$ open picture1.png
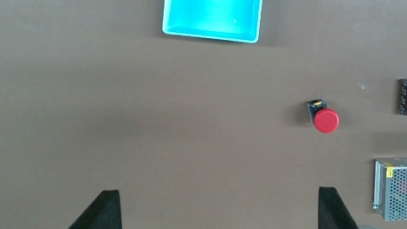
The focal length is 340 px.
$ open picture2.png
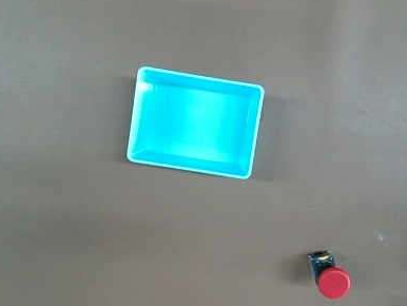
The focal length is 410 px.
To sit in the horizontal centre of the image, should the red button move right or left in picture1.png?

left

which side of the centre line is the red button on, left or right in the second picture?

right

